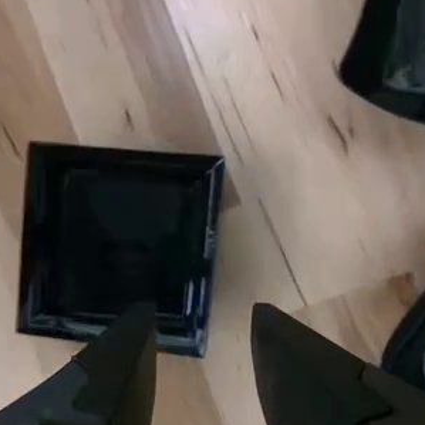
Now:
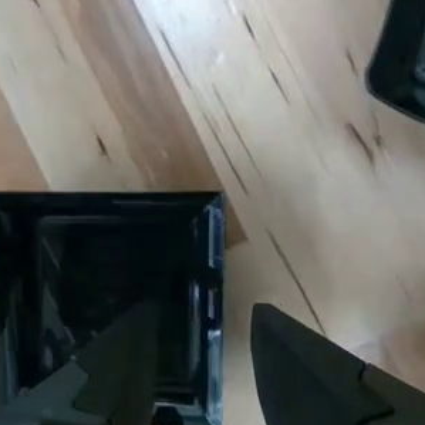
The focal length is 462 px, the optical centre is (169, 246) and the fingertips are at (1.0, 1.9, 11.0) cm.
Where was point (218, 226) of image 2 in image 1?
[217, 185]
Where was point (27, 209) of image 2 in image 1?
[62, 163]
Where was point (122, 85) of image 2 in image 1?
[150, 71]
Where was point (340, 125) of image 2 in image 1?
[322, 117]
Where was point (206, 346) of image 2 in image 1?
[198, 290]
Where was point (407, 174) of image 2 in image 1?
[372, 159]
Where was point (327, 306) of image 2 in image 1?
[301, 264]
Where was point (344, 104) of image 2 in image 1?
[328, 103]
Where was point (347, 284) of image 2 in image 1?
[319, 247]
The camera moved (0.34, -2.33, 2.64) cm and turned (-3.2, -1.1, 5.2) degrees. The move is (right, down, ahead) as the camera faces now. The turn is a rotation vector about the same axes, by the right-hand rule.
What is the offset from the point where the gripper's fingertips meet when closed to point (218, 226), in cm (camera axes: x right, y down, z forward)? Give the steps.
Same point in image 1: (217, 185)
Lens distortion: small
Without the rotation = (217, 185) rotated by (3.2, 1.1, -5.2) degrees = (219, 154)
Shift in y = 154 - 226 = -72 px
Pixels from centre = 154 - 246 = -92 px
Depth = (focal length * move down - pixels from centre * move ahead) / shift = (462 * (-2.33) - (-92) * 2.64) / (-72) = (-1076.46 - (-242.88)) / (-72) = -833.58 / (-72) = 11.6 cm
Right of the camera = (x - centre x) * depth / focal length = (218 - 169) * 11.6 / 462 = 1.2 cm
Down from the camera = (y - centre y) * depth / focal length = (226 - 246) * 11.6 / 462 = -0.5 cm
From the fingertips = (right, down, depth) - fingertips = (1.2, -0.5, 11.6) - (1.0, 1.9, 11.0) = (0.2, -2.4, 0.6) cm
Would closing now pinch that exact spot? no
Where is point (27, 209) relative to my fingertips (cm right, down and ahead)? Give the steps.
Same point in image 1: (62, 163)
Lens distortion: small
Without the rotation = (62, 163) rotated by (3.2, 1.1, -5.2) degrees = (62, 146)
Shift in y = 146 - 209 = -63 px
Pixels from centre = 146 - 246 = -100 px
Depth = (focal length * move down - pixels from centre * move ahead) / shift = (462 * (-2.33) - (-100) * 2.64) / (-63) = (-1076.46 - (-264)) / (-63) = -812.46 / (-63) = 12.9 cm
Right of the camera = (x - centre x) * depth / focal length = (27 - 169) * 12.9 / 462 = -4.0 cm
Down from the camera = (y - centre y) * depth / focal length = (209 - 246) * 12.9 / 462 = -1.0 cm
From the fingertips = (right, down, depth) - fingertips = (-4.0, -1.0, 12.9) - (1.0, 1.9, 11.0) = (-5.0, -2.9, 1.9) cm
Would closing now pinch that exact spot? no
